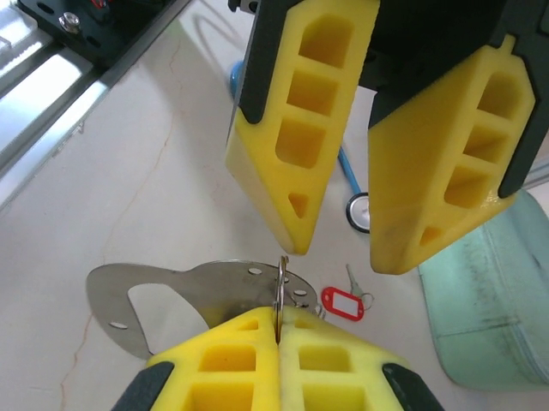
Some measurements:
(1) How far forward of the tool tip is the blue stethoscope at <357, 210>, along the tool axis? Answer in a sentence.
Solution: I'd say 251 mm.
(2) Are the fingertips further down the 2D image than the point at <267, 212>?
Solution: Yes.
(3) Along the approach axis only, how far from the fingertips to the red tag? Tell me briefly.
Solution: Still 160 mm.
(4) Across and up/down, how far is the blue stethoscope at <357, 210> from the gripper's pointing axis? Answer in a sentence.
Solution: Move the gripper 86 mm right and 94 mm down.
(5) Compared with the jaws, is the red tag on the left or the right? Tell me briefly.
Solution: Right!
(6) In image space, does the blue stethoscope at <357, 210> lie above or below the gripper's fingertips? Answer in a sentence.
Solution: In the picture, the blue stethoscope at <357, 210> is above the gripper's fingertips.
